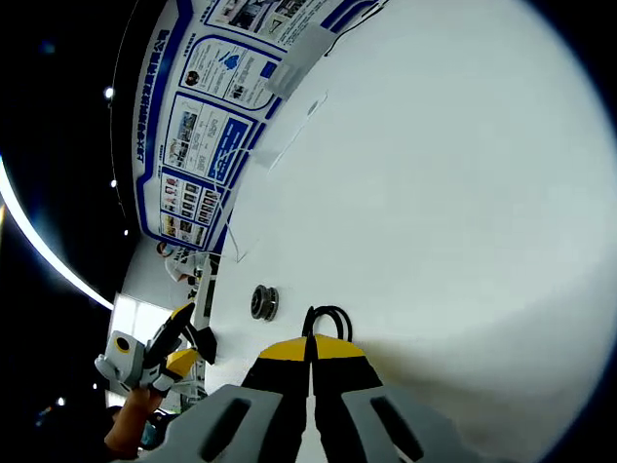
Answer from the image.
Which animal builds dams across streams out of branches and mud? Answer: The beaver.
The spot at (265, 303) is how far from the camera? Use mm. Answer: 212
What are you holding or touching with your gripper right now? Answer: My gripper's fingers are closed together, and a black loop, perhaps a cable, is at their tips.
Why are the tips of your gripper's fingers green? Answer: They aren't green; they're yellow.
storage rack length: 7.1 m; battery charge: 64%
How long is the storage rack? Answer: 7.1 m
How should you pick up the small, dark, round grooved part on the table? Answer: Grip it gently by its sides so it doesn't roll.
